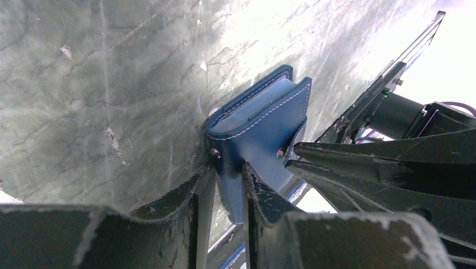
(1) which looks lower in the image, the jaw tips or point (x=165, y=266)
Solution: In the image, point (x=165, y=266) appears lower than the jaw tips.
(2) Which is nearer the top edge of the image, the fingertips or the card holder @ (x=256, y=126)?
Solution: The card holder @ (x=256, y=126) is closer to the top edge than the fingertips.
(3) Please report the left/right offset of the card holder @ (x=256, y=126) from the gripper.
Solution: From here, 0.7 inches right.
